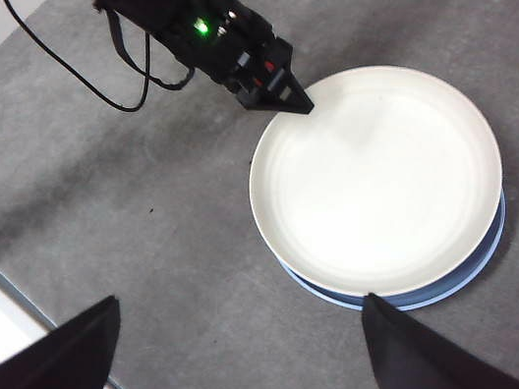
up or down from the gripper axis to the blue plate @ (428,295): down
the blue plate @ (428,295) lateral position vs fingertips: 15 cm right
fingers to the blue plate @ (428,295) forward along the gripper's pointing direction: 19 cm
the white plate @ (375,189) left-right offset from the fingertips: 12 cm right
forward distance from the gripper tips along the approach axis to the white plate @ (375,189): 27 cm
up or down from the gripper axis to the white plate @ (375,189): down
